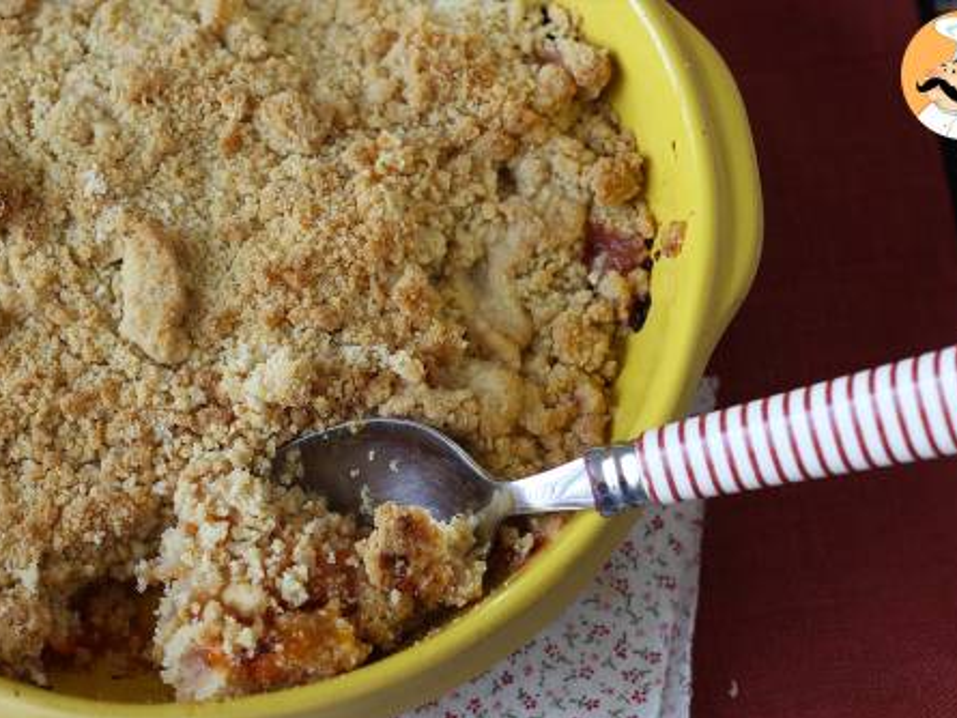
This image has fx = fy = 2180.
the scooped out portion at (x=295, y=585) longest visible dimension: 81 mm.
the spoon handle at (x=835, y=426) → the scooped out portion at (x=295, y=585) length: 130 mm.
